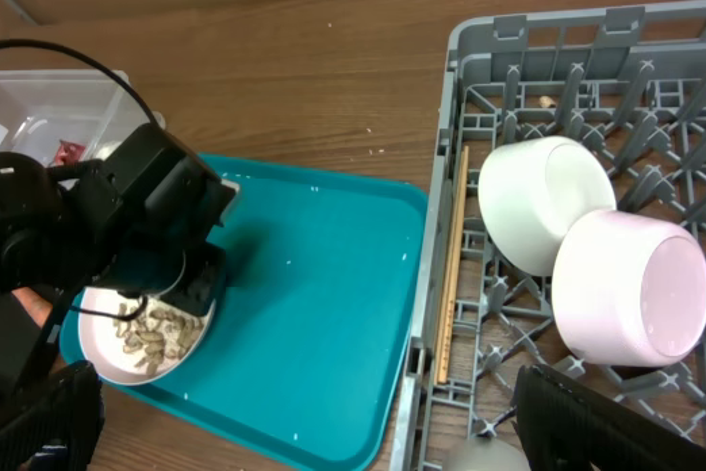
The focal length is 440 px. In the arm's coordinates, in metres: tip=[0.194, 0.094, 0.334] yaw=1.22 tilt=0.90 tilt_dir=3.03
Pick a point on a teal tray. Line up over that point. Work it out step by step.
Teal tray: pixel (283, 383)
Where the gripper would land: (409, 416)
Gap right in the image ~ -0.130 m
Gap up in the image ~ 0.032 m
Image right, in the arm's axes = (cos(yaw), sin(yaw)) = (cos(1.22), sin(1.22)) = (0.344, 0.939)
Image up, in the arm's axes = (-sin(yaw), cos(yaw)) = (-0.939, 0.344)
Move = gap right * image right + gap up * image up = -0.130 * (0.344, 0.939) + 0.032 * (-0.939, 0.344) = (-0.075, -0.111) m
New position = tip + move = (0.194, 0.094) + (-0.075, -0.111) = (0.119, -0.017) m
Length of the move = sqrt((-0.075)**2 + (-0.111)**2) = 0.134 m
Lined up already (within 0.02 m)? 0.134 >= 0.02, so no
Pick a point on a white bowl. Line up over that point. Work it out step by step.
White bowl: pixel (545, 186)
Where the gripper would land: (409, 416)
Gap right in the image ~ 0.115 m
Gap up in the image ~ 0.155 m
Image right, in the arm's axes = (cos(yaw), sin(yaw)) = (cos(1.22), sin(1.22)) = (0.344, 0.939)
Image up, in the arm's axes = (-sin(yaw), cos(yaw)) = (-0.939, 0.344)
Move = gap right * image right + gap up * image up = 0.115 * (0.344, 0.939) + 0.155 * (-0.939, 0.344) = (-0.106, 0.161) m
New position = tip + move = (0.194, 0.094) + (-0.106, 0.161) = (0.088, 0.255) m
Length of the move = sqrt((-0.106)**2 + 0.161**2) = 0.193 m
Lined up already (within 0.02 m)? 0.193 >= 0.02, so no
